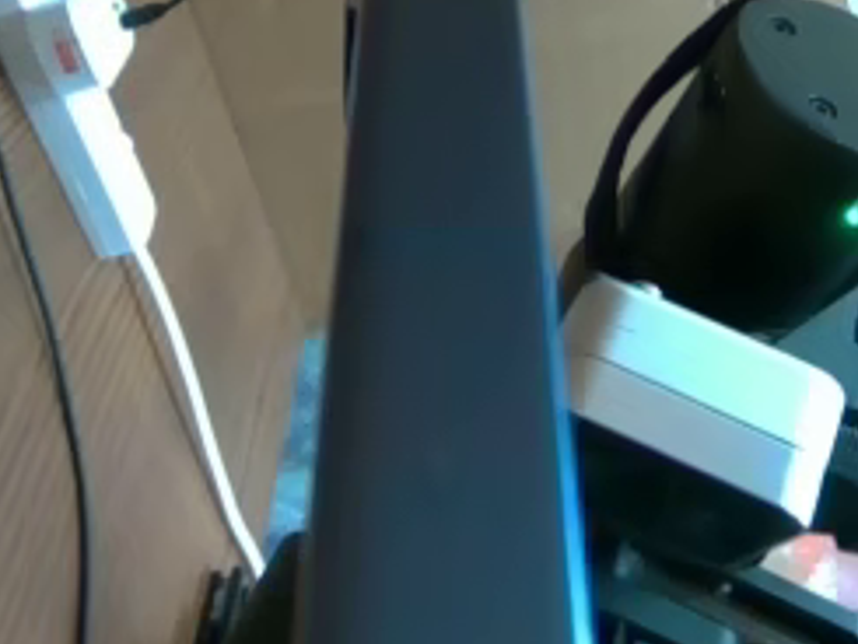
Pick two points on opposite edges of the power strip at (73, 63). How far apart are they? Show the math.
Physical span ≈ 6.4 cm
Opposite edges: (17, 89), (131, 37)
Apparent span = √((131 - 17)² + (89 - 37)²) = 125 px
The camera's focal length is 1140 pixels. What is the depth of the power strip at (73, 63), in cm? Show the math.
Distance from the camera = focal length · physical span / apparent span = 1140 · 6.4 / 125 = 58.4 cm
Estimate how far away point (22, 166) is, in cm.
57.6
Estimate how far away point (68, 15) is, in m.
0.561
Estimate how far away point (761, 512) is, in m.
0.160
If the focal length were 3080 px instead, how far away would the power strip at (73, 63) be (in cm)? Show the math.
Distance from the camera = focal length · physical span / apparent span = 3080 · 6.4 / 125 = 157.7 cm
